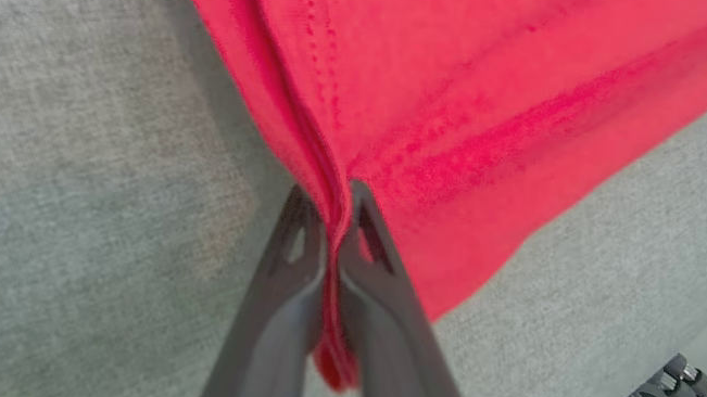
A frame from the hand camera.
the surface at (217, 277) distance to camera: 11 cm.
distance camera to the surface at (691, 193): 21 cm.
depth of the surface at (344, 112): 12 cm.
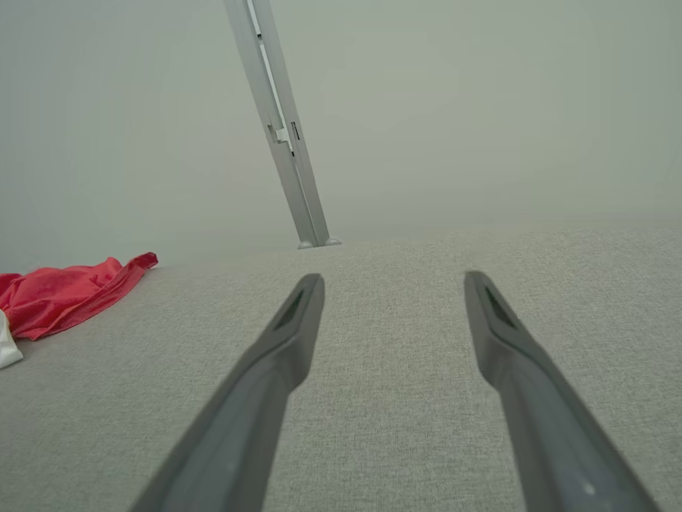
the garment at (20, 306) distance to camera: 43 cm.
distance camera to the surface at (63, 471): 26 cm.
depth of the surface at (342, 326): 32 cm.
